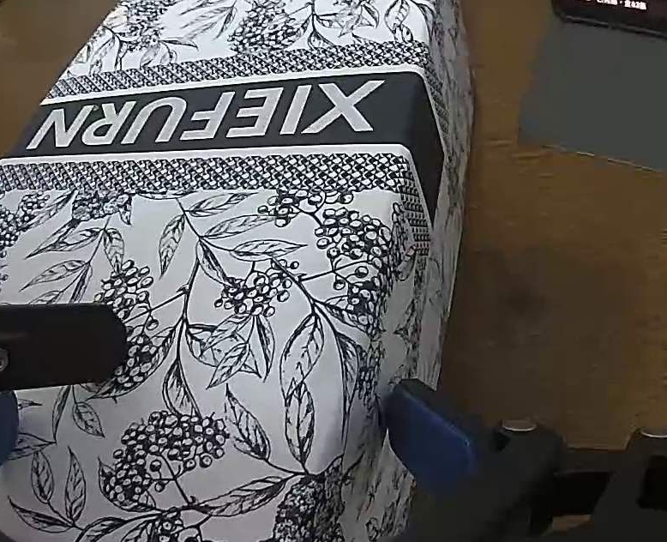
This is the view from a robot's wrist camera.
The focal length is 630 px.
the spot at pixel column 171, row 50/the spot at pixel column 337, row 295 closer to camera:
the spot at pixel column 337, row 295
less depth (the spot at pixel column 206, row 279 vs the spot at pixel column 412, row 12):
the spot at pixel column 206, row 279
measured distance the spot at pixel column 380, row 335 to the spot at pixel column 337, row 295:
1.3 cm
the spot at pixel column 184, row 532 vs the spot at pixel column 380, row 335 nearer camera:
the spot at pixel column 184, row 532
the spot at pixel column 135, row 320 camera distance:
14.2 cm
